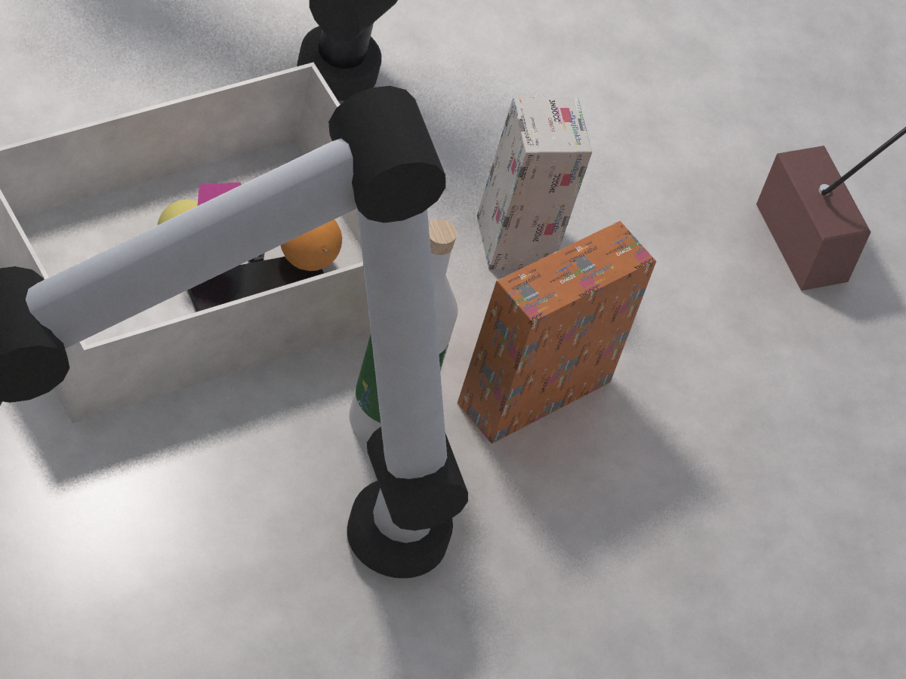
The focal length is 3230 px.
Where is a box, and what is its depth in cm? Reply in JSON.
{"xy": [555, 330], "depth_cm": 315.1}
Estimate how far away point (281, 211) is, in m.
2.635
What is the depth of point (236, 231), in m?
2.636
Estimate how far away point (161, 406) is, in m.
3.213
